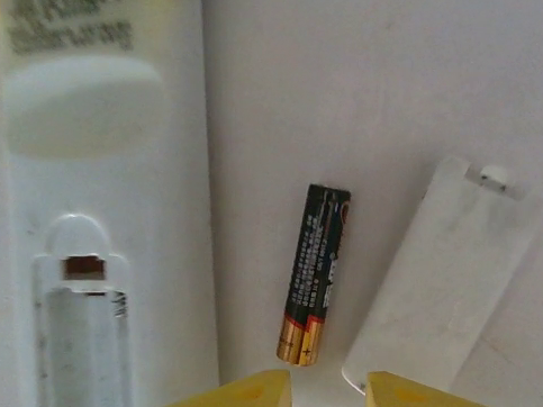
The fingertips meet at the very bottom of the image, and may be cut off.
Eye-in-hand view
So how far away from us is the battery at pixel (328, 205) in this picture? The battery lies at roughly 10.2 cm from the camera.
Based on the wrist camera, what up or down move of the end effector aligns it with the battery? Looking through the wrist camera, the vertical separation between the gripper's forward line and the battery is 3.2 cm up.
